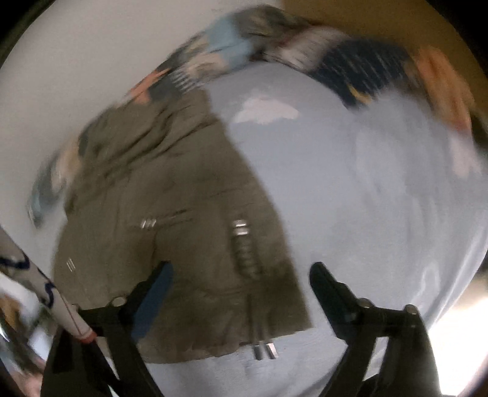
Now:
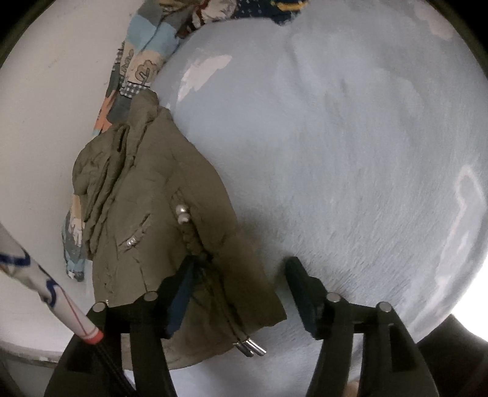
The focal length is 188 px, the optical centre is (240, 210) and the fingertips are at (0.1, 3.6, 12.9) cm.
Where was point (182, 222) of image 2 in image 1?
[242, 235]
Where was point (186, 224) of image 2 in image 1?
[245, 238]
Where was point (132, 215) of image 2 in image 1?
[158, 200]
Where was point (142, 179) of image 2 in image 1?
[186, 174]
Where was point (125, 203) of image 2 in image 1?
[148, 184]
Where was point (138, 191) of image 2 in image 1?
[176, 181]
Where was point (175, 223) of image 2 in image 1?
[226, 232]
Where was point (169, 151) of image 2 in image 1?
[230, 164]
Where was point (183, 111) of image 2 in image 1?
[240, 134]
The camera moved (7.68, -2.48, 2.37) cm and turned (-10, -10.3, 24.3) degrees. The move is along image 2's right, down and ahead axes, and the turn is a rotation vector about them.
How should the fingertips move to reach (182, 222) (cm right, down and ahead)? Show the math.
In image 1: (242, 235)
Lens distortion: small
Corrected for the turn = (242, 235) rotated by (10, 10.3, -24.3) degrees = (279, 193)
Disparity in x = 279 - 182 = 97 px
Pixels from centre = 279 - 240 = 39 px
Depth = (focal length * move right - pixels from centre * move ahead) / disparity = (188 * 7.68 - 39 * 2.37) / 97 = (1443.84 - 92.43) / 97 = 1351.41 / 97 = 13.9 cm
Right of the camera ~ -4.4 cm
Down from the camera ~ 1.0 cm
Offset = (right, down, depth) - fingertips = (-4.4, 1.0, 13.9) - (0.1, 3.6, 12.9) = (-4.5, -2.6, 1.0) cm
Would the fingertips close on that exact spot? no
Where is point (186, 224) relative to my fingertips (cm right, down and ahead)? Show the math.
In image 1: (245, 238)
Lens distortion: small
Corrected for the turn = (245, 238) rotated by (10, 10.3, -24.3) degrees = (283, 194)
Disparity in x = 283 - 186 = 97 px
Pixels from centre = 283 - 240 = 43 px
Depth = (focal length * move right - pixels from centre * move ahead) / disparity = (188 * 7.68 - 43 * 2.37) / 97 = (1443.84 - 101.91) / 97 = 1341.93 / 97 = 13.8 cm
Right of the camera ~ -4.1 cm
Down from the camera ~ 1.1 cm
Offset = (right, down, depth) - fingertips = (-4.1, 1.1, 13.8) - (0.1, 3.6, 12.9) = (-4.2, -2.5, 0.9) cm
Would the fingertips close on that exact spot? no
